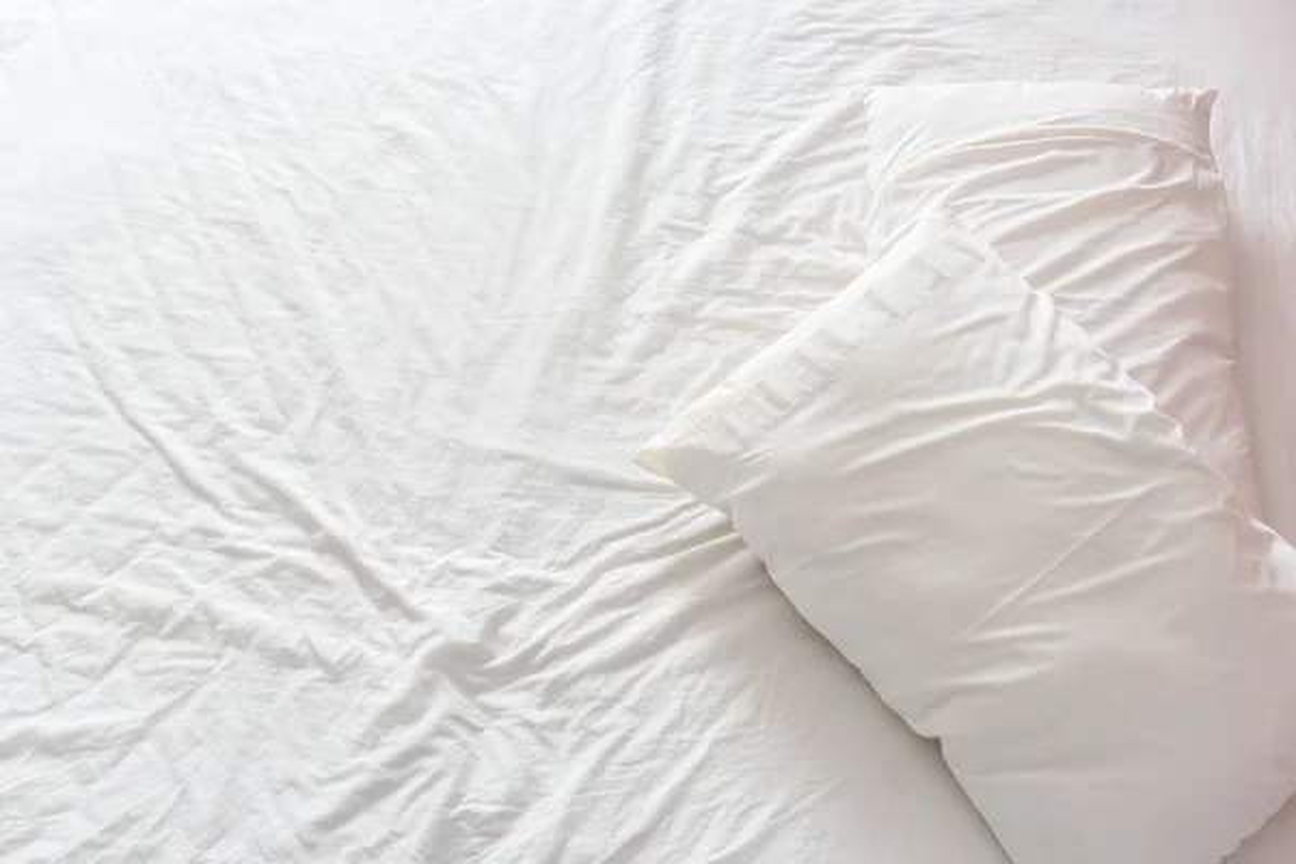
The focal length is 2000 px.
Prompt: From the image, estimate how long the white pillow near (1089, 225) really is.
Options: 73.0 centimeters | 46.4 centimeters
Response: 73.0 centimeters

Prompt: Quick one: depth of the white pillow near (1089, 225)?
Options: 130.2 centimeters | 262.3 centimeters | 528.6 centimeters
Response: 262.3 centimeters

